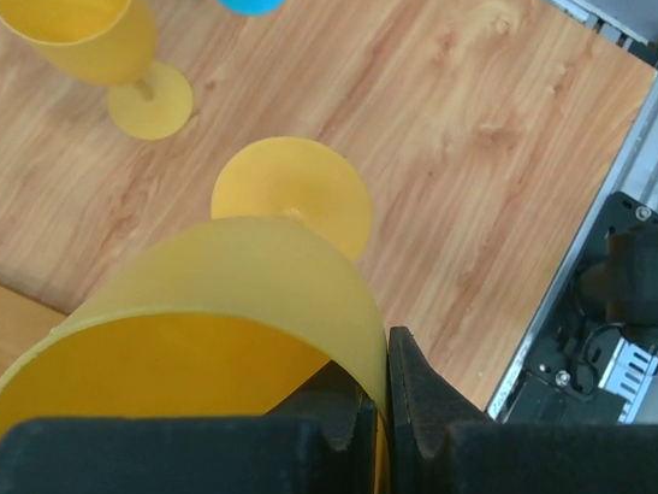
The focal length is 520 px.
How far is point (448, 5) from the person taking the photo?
0.51m

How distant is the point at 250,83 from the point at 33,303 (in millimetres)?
263

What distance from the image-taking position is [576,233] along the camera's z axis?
48.2 centimetres

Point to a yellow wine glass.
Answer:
(227, 321)

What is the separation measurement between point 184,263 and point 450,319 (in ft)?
1.29

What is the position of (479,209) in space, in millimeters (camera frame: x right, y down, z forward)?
(143, -36, 482)

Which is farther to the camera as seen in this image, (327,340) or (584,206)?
(584,206)

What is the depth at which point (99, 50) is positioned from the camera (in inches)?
13.36

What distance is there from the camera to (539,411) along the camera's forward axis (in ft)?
1.49

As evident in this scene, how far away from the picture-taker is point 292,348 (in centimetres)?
14.3

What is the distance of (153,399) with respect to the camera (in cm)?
13.2

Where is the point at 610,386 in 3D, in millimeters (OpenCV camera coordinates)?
(264, 130, 455)

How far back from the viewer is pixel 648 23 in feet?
1.80

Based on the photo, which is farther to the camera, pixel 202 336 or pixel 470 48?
pixel 470 48

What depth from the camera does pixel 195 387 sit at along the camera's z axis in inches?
5.50

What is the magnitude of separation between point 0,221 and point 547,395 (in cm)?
50.6

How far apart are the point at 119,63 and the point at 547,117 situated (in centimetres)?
37.9
